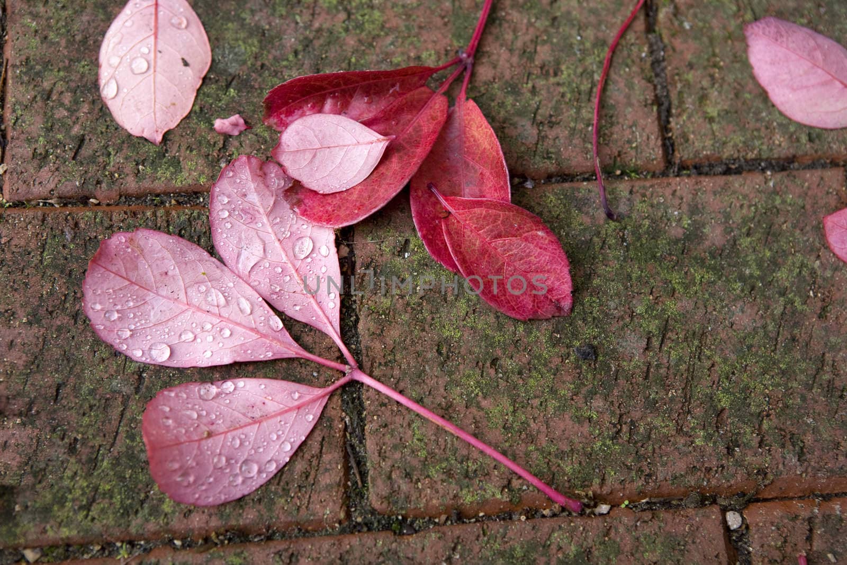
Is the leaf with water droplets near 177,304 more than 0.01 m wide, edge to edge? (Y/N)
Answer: Y.
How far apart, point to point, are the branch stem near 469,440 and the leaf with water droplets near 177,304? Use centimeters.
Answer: Roughly 9.6 cm.
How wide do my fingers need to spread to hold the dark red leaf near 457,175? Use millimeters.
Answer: Roughly 29 mm.
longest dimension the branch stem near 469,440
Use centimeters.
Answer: Roughly 8.0 cm.
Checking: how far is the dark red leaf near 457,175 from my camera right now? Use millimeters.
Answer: Roughly 250 mm.
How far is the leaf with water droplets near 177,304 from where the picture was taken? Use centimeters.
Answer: Roughly 23.5 cm.
